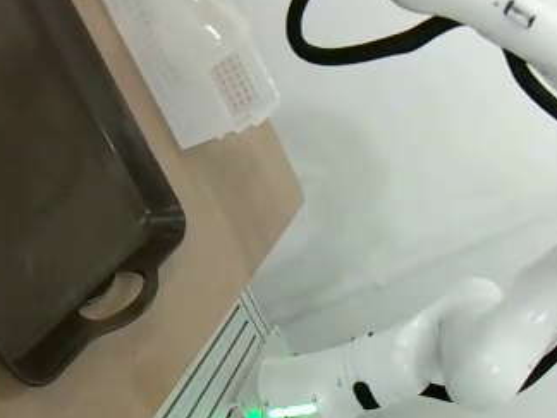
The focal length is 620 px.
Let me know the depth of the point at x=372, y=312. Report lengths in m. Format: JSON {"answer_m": 1.817}
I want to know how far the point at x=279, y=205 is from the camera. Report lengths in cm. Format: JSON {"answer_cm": 93.5}
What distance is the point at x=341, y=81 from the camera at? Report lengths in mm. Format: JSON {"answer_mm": 1590}
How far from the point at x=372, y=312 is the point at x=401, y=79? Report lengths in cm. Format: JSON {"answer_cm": 69.1}
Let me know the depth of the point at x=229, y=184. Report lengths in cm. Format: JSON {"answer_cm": 79.6}
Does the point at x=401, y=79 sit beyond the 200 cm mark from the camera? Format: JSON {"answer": false}
